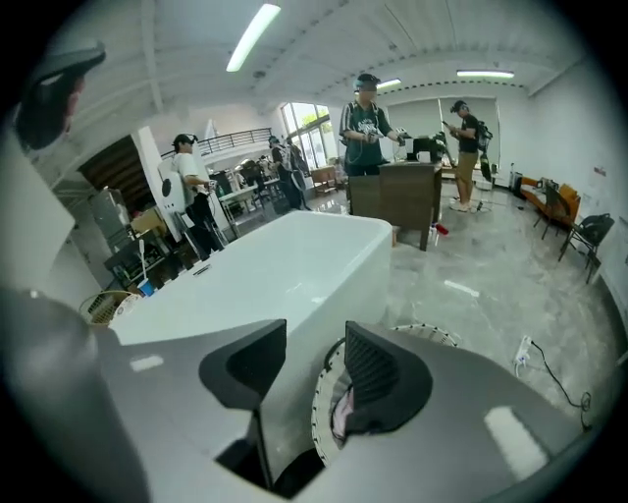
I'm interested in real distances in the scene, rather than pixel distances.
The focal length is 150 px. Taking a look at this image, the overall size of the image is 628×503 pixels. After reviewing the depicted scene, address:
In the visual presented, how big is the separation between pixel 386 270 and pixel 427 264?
824mm

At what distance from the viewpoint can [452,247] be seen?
46.61 inches

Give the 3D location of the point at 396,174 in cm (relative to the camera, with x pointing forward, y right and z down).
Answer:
(106.7, 66.4, -61.6)

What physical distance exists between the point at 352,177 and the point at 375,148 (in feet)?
1.41

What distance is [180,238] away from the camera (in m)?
2.16

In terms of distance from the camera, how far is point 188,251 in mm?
2127

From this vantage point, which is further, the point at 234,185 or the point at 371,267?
the point at 234,185

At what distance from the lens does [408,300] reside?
89.7cm

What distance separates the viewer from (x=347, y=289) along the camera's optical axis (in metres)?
0.40

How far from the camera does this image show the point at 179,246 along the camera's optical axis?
2063 mm

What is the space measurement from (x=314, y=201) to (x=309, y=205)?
0.979 feet

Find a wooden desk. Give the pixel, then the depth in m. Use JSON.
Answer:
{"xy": [402, 195], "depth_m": 1.135}

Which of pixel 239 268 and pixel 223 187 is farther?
pixel 223 187

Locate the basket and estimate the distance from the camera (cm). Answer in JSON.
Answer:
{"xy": [432, 334], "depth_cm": 34.5}

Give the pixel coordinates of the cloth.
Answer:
(340,418)

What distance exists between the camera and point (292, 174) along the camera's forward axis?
103.33 inches

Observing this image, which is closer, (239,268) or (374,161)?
(239,268)

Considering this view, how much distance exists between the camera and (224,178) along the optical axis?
8.237 ft

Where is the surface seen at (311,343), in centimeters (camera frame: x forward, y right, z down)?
(34.7, -1.4, 24.7)

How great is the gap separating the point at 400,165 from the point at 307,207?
7.951 feet
